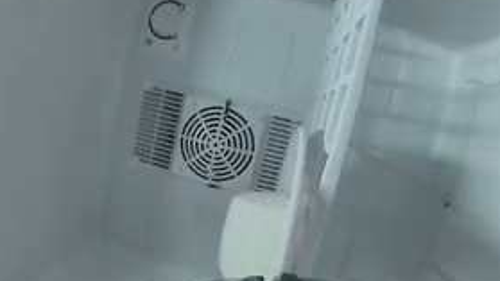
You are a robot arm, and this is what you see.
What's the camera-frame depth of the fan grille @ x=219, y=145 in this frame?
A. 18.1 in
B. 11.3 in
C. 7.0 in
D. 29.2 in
B. 11.3 in

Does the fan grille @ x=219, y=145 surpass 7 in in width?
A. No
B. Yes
A. No

